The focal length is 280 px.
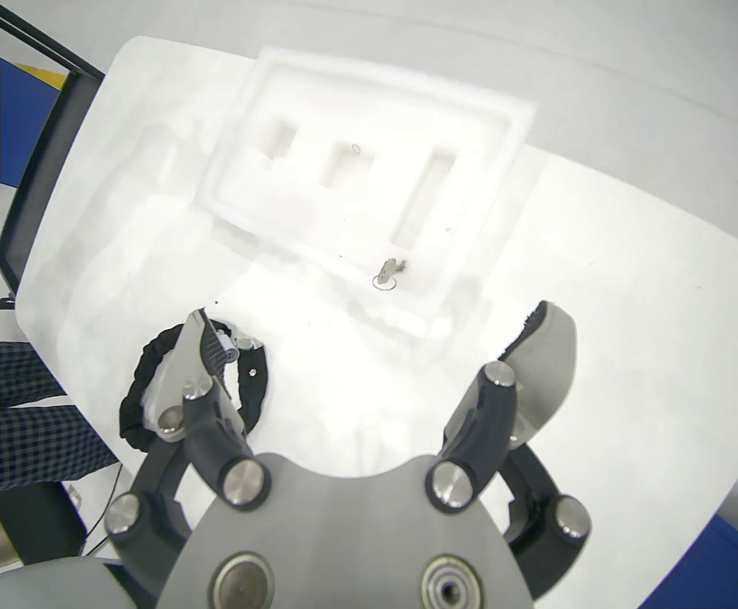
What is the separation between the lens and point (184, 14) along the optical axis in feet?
4.29

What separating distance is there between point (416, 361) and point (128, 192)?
0.49 metres

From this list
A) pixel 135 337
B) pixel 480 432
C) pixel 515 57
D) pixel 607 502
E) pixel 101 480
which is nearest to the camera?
pixel 480 432

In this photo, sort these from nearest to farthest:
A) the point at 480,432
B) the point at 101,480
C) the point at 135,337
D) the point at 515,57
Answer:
the point at 480,432 < the point at 135,337 < the point at 515,57 < the point at 101,480

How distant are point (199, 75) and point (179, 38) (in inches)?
57.75

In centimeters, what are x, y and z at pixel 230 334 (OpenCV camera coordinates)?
(-15.2, 5.3, 32.8)

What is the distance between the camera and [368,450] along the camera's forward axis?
283 mm

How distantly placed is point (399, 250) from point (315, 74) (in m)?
0.22

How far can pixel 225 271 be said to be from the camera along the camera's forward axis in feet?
1.15

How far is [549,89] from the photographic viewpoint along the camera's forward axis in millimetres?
815

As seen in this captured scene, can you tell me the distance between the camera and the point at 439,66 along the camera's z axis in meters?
0.92

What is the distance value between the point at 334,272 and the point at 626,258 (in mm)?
267

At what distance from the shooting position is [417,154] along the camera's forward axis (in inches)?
10.27

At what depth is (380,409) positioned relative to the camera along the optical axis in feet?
0.93

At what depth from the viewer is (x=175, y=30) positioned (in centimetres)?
132.0

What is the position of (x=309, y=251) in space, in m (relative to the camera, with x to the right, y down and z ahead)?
(-0.049, -0.040, 0.278)

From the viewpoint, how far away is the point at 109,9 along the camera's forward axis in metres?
1.48

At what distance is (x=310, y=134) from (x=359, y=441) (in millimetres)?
332

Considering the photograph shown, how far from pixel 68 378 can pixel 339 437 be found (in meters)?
0.48

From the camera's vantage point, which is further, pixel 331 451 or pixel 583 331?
pixel 331 451

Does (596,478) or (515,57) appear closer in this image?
(596,478)

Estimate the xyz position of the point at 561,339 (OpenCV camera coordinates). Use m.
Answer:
(0.065, 0.016, 0.084)
